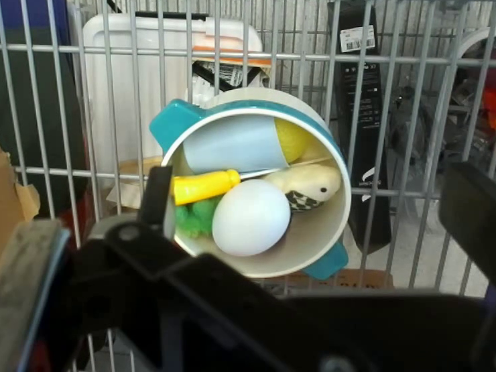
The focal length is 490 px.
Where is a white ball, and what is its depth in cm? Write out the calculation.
Location: (253, 210)
Opposite edges: (216, 245), (283, 193)
Size in the image = sqrt((283 - 216)^2 + (245 - 193)^2) = 85 px
Real size: about 5.4 cm
Depth = focal length * real size / size in the image = 490 * 5.4 / 85 = 31.1 cm
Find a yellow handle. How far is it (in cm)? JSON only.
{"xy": [202, 186], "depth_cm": 31.1}
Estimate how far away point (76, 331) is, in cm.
11.3
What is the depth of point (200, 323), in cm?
8.7
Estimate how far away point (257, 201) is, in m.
0.30
